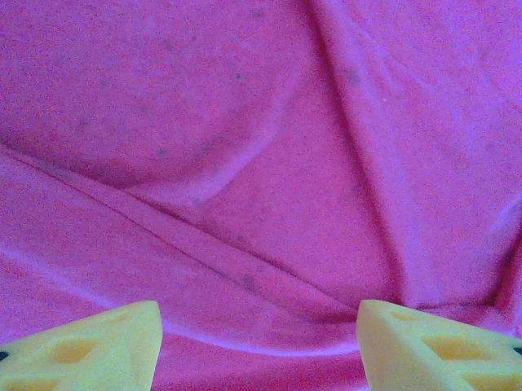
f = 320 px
The red cloth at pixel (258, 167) sits 17.7 cm from the camera.
On the wrist cam picture, the red cloth is away from where the fingers aim, vertically, by 0.9 cm up.
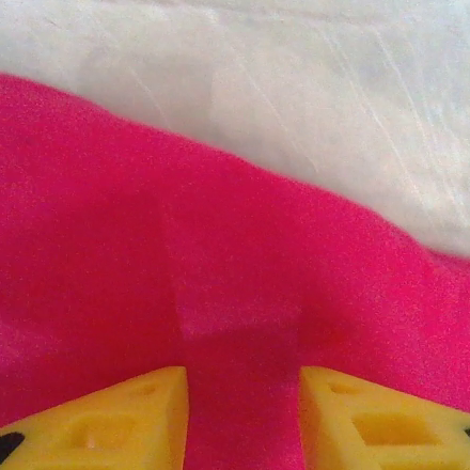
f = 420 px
The red cloth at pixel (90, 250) sits 9.2 cm from the camera.
On the wrist cam picture, the red cloth is away from where the fingers aim, vertically, by 2.8 cm up.
